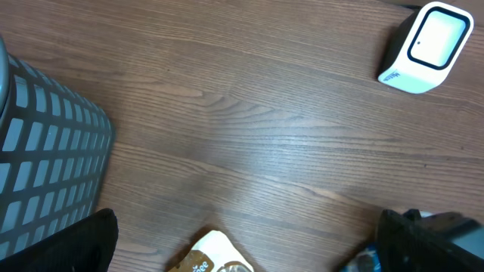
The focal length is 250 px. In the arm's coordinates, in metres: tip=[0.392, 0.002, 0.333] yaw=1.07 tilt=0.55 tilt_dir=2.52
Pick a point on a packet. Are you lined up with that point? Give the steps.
Packet: pixel (214, 256)
Spot straight below the gripper: (228, 172)
Gap right in the picture ≈ -0.022 m
Gap up in the picture ≈ -0.134 m
Picture right, in the arm's axes = (cos(yaw), sin(yaw)) = (cos(1.07), sin(1.07)) = (0.480, 0.877)
Picture up, in the arm's axes = (-sin(yaw), cos(yaw)) = (-0.877, 0.480)
Move = gap right × picture right + gap up × picture up = -0.022 × (0.480, 0.877) + (-0.134) × (-0.877, 0.480) = (0.107, -0.084) m
New position = tip + move = (0.392, 0.002) + (0.107, -0.084) = (0.499, -0.082) m
Distance to move = √(0.107² + (-0.084)²) = 0.136 m
Lined up (within 0.02 m)? 0.136 ≥ 0.02, so no
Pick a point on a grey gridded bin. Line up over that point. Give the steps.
Grey gridded bin: pixel (56, 128)
Spot straight below the gripper: (228, 172)
Gap right in the picture ≈ -0.172 m
Gap up in the picture ≈ 0.054 m
Picture right, in the arm's axes = (cos(yaw), sin(yaw)) = (cos(1.07), sin(1.07)) = (0.480, 0.877)
Picture up, in the arm's axes = (-sin(yaw), cos(yaw)) = (-0.877, 0.480)
Move = gap right × picture right + gap up × picture up = -0.172 × (0.480, 0.877) + 0.054 × (-0.877, 0.480) = (-0.130, -0.125) m
New position = tip + move = (0.392, 0.002) + (-0.130, -0.125) = (0.262, -0.123) m
Distance to move = √((-0.130)² + (-0.125)²) = 0.180 m
Lined up to begin with (within 0.02 m)? 0.180 ≥ 0.02, so no
